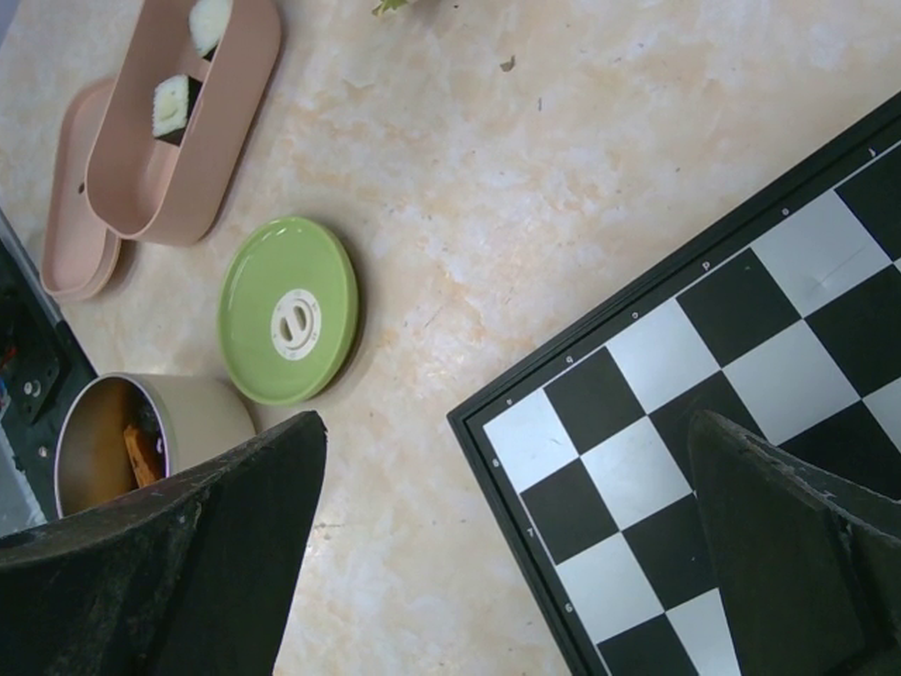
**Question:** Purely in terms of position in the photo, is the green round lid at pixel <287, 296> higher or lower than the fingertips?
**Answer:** higher

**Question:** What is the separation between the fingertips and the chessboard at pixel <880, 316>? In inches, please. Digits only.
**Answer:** 6.0

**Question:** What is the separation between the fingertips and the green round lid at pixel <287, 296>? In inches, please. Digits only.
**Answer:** 10.6

